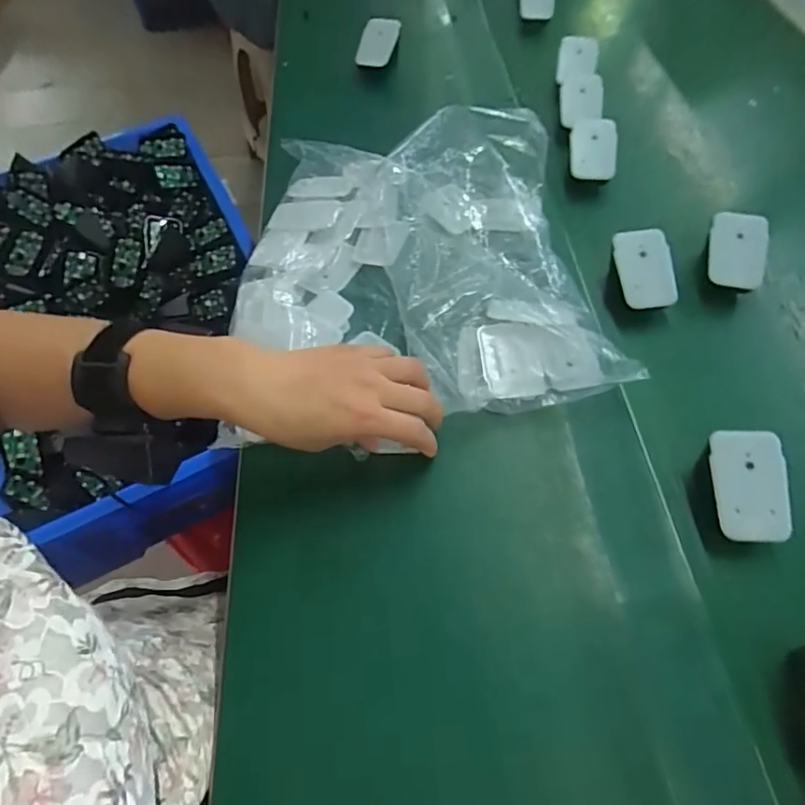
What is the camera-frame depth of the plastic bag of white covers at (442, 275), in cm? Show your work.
Edges: (228, 330), (603, 332)
True size across the view ≈ 32.0 cm
Size in pixels = √((603 − 228)² + (332 − 330)²) = 375 px
Focal length ≈ 520 px
Depth = focal length × true size ÷ size in pixels = 520 × 32.0 ÷ 375 = 44.4 cm
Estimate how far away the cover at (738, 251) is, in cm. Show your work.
Edges: (738, 213), (738, 290)
True size across the view ≈ 6.5 cm
Size in pixels = 290 − 213 = 77 px
Depth = focal length × true size ÷ size in pixels = 520 × 6.5 ÷ 77 = 43.9 cm
